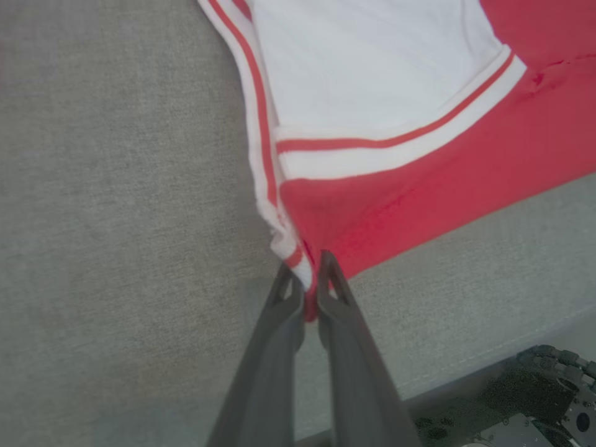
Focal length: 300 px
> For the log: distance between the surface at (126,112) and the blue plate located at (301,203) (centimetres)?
not in frame
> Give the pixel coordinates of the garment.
(416,205)
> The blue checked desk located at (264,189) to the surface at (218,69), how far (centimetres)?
not in frame
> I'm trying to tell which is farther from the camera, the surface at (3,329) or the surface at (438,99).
the surface at (438,99)
